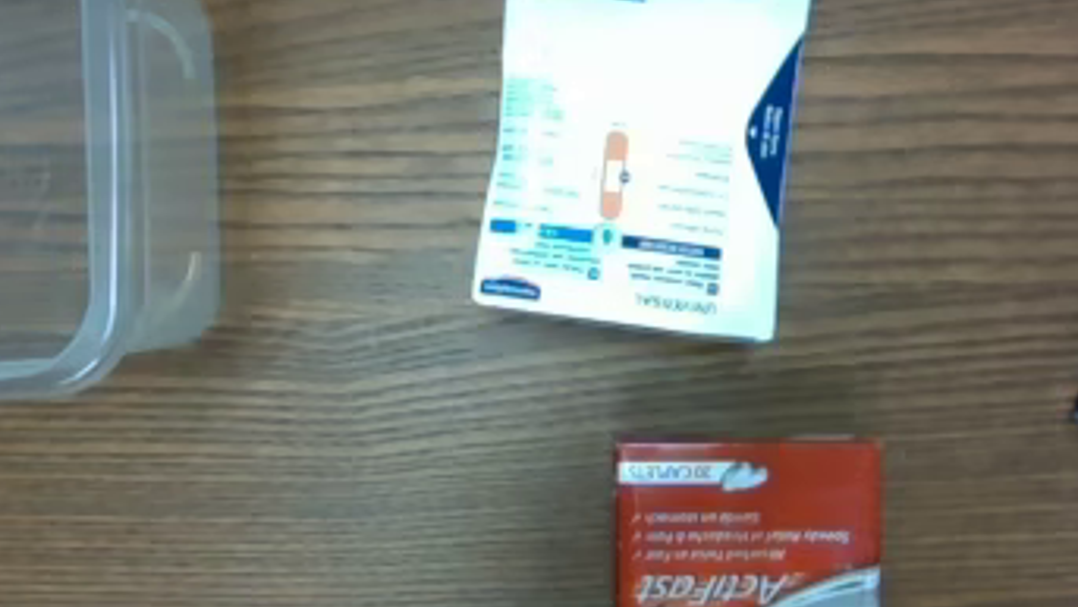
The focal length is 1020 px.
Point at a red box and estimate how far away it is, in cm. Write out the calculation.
Pixel: (749, 514)
Edges: (620, 603), (878, 603)
Apparent size = 878 - 620 = 258 px
Actual size ≈ 6.8 cm
Depth = focal length * actual size / apparent size = 1020 * 6.8 / 258 = 26.9 cm
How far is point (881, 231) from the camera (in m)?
0.297
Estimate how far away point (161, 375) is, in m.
0.324
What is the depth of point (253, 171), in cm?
32.0
